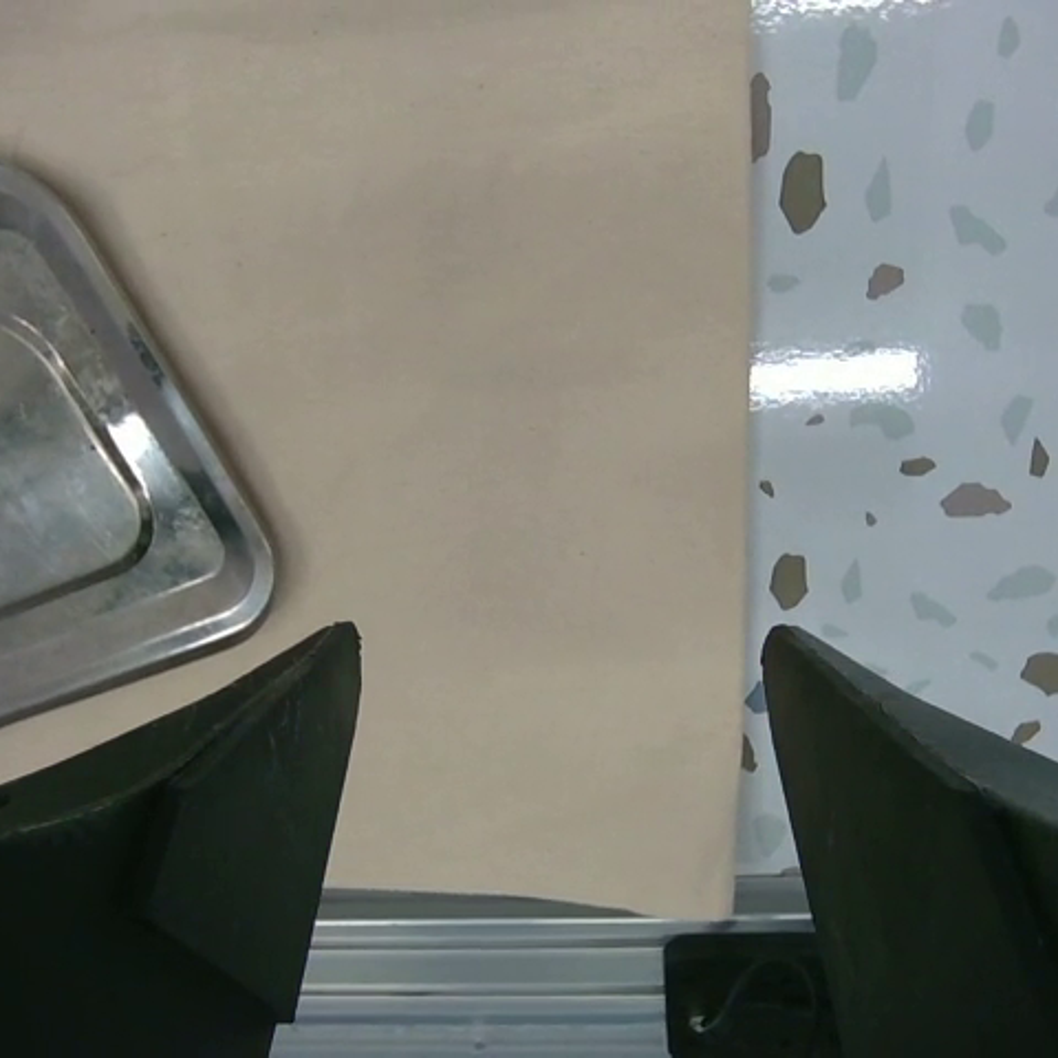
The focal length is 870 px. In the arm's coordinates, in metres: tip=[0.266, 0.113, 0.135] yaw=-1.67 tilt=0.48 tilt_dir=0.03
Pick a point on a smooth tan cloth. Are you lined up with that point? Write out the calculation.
Smooth tan cloth: pixel (426, 241)
Spot straight below the gripper: (593, 442)
Offset right in the picture ≈ -0.047 m
Offset up in the picture ≈ 0.059 m
Picture right, in the arm's axes = (cos(yaw), sin(yaw)) = (cos(-1.67), sin(-1.67)) = (-0.099, -0.995)
Picture up, in the arm's axes = (-sin(yaw), cos(yaw)) = (0.995, -0.099)
Move = offset right · picture right + offset up · picture up = -0.047 · (-0.099, -0.995) + 0.059 · (0.995, -0.099) = (0.063, 0.041) m
Target = tip + move = (0.266, 0.113) + (0.063, 0.041) = (0.329, 0.154) m
Length of the move = √(0.063² + 0.041²) = 0.075 m
Lined up (within 0.02 m)? 0.075 ≥ 0.02, so no
